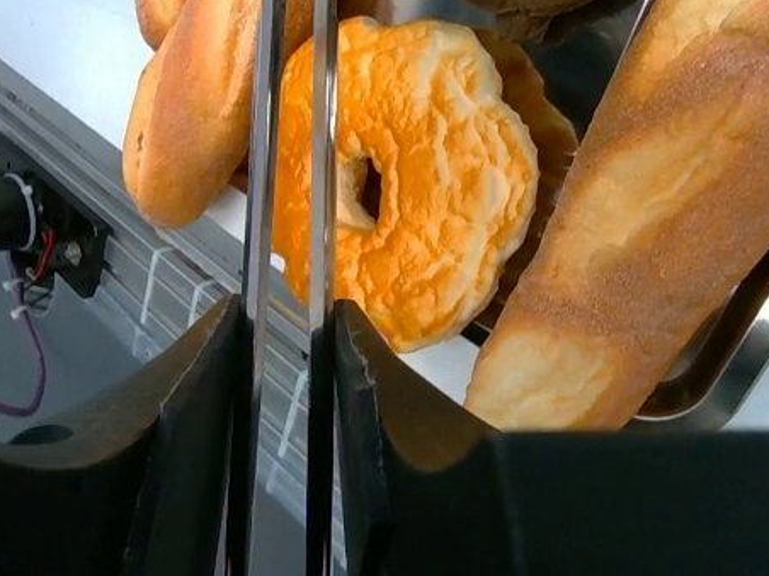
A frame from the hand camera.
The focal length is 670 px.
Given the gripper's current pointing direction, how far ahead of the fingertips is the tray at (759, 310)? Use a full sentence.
Along the tool axis, the tray at (759, 310) sits beyond the tool tip by 4.0 cm.
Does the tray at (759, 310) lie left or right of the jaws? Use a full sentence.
In the photo, the tray at (759, 310) is found to the right of the gripper.
